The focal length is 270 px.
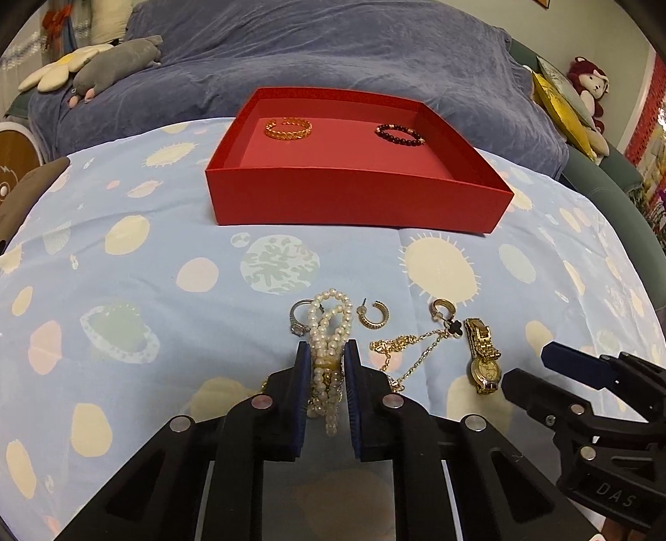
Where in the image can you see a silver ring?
[300, 315]

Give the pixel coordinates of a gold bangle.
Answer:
(288, 127)

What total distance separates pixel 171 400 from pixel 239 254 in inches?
4.09

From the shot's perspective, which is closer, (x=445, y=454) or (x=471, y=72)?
(x=445, y=454)

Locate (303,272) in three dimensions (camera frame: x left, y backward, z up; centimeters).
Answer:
(1.9, -17.0, -0.1)

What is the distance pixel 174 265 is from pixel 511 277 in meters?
0.268

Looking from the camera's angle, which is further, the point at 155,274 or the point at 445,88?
the point at 445,88

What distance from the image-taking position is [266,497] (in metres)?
0.088

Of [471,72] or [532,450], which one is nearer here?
[532,450]

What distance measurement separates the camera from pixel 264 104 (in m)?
0.315

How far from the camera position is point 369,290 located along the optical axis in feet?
0.559

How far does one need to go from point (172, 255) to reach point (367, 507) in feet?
0.640

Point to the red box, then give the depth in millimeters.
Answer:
(354,200), 185 millimeters

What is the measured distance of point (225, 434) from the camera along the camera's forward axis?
6.0 cm

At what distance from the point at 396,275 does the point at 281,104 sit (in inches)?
11.66

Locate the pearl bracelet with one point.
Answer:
(328,335)

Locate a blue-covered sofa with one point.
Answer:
[328,48]

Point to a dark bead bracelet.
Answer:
(399, 135)

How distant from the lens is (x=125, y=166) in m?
0.236

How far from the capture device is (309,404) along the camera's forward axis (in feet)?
0.378

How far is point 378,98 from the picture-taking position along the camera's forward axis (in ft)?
1.064

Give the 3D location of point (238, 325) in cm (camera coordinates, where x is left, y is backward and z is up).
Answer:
(5.3, -14.3, -3.1)

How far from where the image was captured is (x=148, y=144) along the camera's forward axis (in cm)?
26.8
